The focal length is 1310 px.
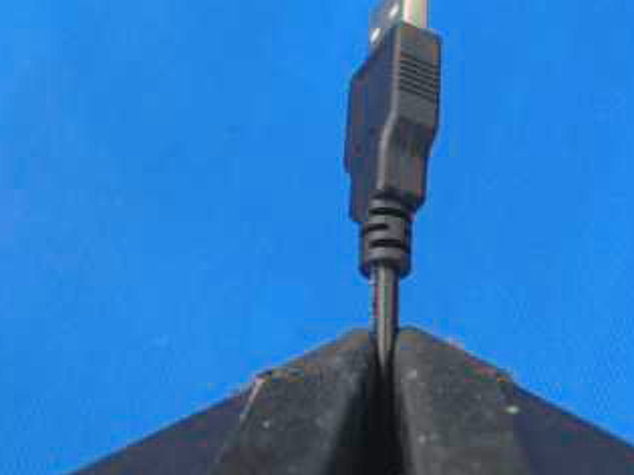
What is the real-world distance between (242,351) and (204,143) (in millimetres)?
53

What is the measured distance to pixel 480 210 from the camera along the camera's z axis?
0.981 feet

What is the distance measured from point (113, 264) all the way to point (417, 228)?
68mm

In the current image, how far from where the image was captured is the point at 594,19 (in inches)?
12.80

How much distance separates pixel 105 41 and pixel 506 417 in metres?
0.224

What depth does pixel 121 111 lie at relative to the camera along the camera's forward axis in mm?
310

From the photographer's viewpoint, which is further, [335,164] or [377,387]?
[335,164]

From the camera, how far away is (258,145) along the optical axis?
306 millimetres

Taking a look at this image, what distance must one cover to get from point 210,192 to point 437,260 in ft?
0.177

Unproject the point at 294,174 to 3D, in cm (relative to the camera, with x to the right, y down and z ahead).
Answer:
(-0.5, -1.5, 30.2)

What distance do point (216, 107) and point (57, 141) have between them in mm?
37

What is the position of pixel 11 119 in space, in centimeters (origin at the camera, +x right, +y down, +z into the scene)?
(-7.0, -2.7, 30.8)

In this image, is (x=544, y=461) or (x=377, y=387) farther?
(x=377, y=387)

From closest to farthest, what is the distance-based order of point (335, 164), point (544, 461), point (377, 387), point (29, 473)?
point (544, 461)
point (377, 387)
point (29, 473)
point (335, 164)

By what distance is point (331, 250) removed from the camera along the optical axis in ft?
0.962

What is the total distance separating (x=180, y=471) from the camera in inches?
4.19

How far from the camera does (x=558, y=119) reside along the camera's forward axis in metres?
0.311

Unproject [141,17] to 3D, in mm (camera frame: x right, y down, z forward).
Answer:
(-42, -53, 323)

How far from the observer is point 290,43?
1.050 feet

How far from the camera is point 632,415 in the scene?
0.905ft

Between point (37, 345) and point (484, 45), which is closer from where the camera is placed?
point (37, 345)

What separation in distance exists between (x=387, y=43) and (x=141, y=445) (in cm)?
6.5

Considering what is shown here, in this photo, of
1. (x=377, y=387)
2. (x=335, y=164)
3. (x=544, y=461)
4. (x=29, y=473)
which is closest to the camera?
(x=544, y=461)
